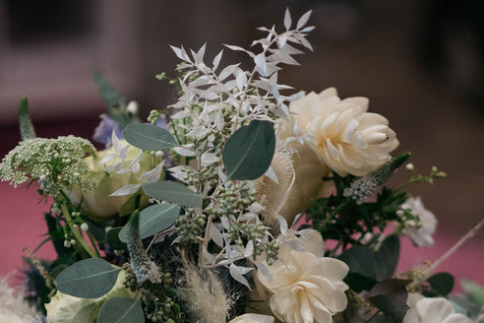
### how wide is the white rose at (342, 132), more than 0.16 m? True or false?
false

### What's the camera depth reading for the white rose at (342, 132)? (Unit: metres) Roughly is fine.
Somewhere near 1.4 m.

